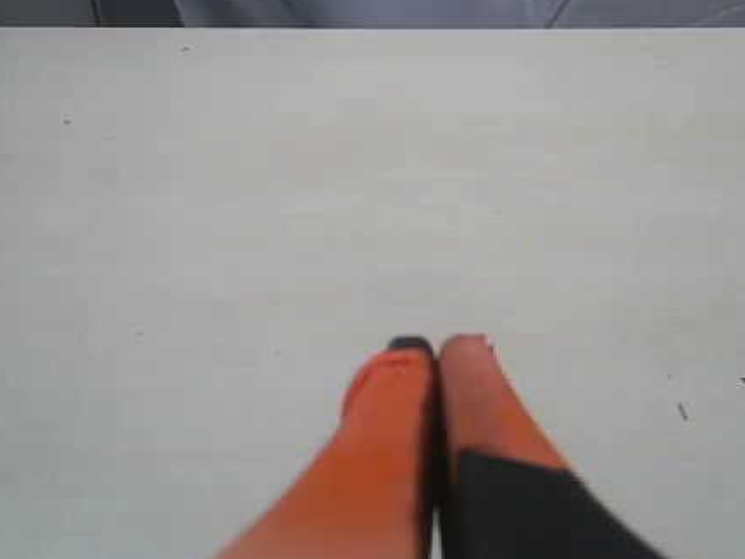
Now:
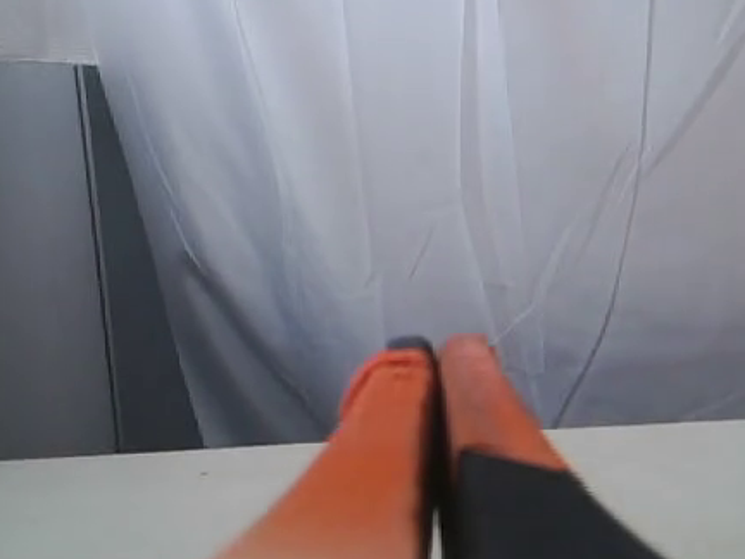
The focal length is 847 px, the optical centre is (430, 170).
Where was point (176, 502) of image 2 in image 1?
[158, 74]
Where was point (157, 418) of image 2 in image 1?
[137, 10]
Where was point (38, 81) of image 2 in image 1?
out of view
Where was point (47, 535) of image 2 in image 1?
[28, 95]
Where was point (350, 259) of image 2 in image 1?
out of view
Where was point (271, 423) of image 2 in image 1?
[254, 19]
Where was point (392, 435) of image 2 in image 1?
on the gripper
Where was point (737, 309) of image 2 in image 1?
out of view
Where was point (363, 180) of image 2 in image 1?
out of view
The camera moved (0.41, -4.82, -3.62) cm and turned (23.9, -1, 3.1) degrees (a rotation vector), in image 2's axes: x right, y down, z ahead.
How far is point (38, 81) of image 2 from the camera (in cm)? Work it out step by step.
Same point in image 1: out of view, so can't triangulate
Depth by eye ≈ 97.0 cm
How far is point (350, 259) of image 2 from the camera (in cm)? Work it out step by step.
Same point in image 1: out of view, so can't triangulate
Depth by eye ≈ 86.9 cm
